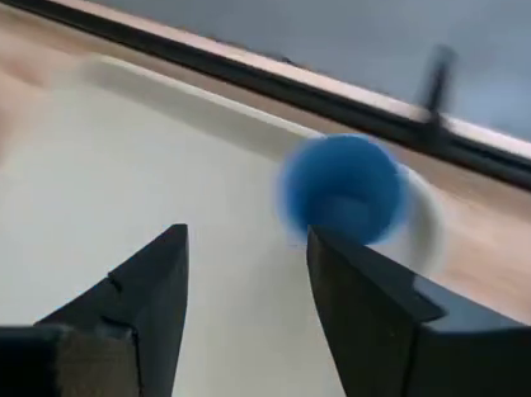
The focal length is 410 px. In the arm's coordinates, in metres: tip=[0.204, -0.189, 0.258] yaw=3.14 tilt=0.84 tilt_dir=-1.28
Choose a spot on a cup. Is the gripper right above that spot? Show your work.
Cup: pixel (343, 188)
Spot straight below the gripper: (326, 319)
Gap right in the image ≈ 0.028 m
Gap up in the image ≈ 0.101 m
Image right, in the arm's axes = (cos(yaw), sin(yaw)) = (cos(3.14), sin(3.14)) = (-1.000, 0.002)
Image up, in the arm's axes = (-sin(yaw), cos(yaw)) = (-0.002, -1.000)
Move = gap right * image right + gap up * image up = 0.028 * (-1.000, 0.002) + 0.101 * (-0.002, -1.000) = (-0.028, -0.101) m
New position = tip + move = (0.204, -0.189) + (-0.028, -0.101) = (0.176, -0.290) m
Length of the move = sqrt((-0.028)^2 + (-0.101)^2) = 0.105 m
Lined up (within 0.02 m)? 0.105 >= 0.02, so no
